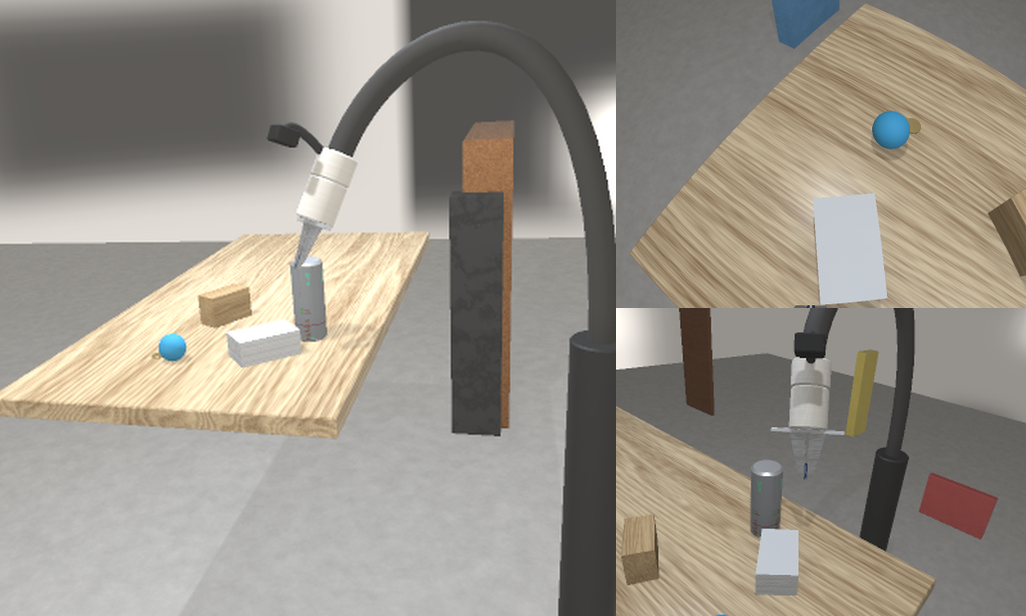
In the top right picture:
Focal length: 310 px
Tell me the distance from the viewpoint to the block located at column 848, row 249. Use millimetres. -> 274 millimetres
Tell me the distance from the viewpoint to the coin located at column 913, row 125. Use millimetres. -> 377 millimetres
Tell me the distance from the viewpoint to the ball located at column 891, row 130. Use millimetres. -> 330 millimetres
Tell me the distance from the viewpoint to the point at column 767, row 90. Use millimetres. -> 1487 millimetres
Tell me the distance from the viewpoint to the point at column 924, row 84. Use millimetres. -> 411 millimetres
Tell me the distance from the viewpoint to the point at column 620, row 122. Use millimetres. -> 1444 millimetres
